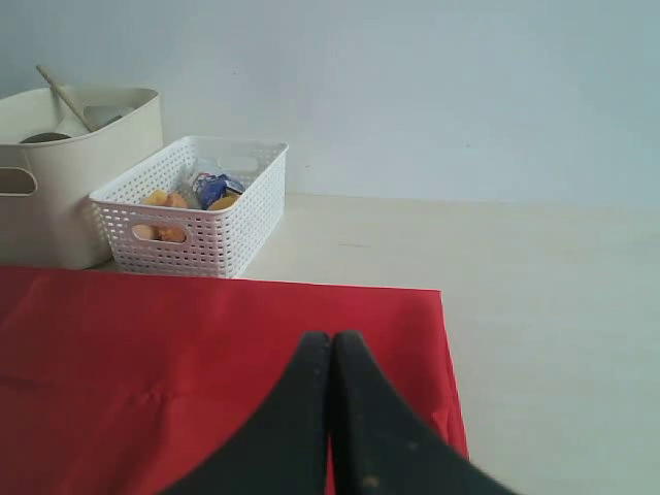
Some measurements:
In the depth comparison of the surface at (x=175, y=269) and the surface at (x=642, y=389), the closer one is the surface at (x=642, y=389).
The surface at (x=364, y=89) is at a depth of 0.637 m.
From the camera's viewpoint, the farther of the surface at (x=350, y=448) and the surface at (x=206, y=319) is the surface at (x=206, y=319).
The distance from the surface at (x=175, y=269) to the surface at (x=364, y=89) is 0.319 m.
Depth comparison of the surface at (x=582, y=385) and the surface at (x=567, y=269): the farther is the surface at (x=567, y=269).
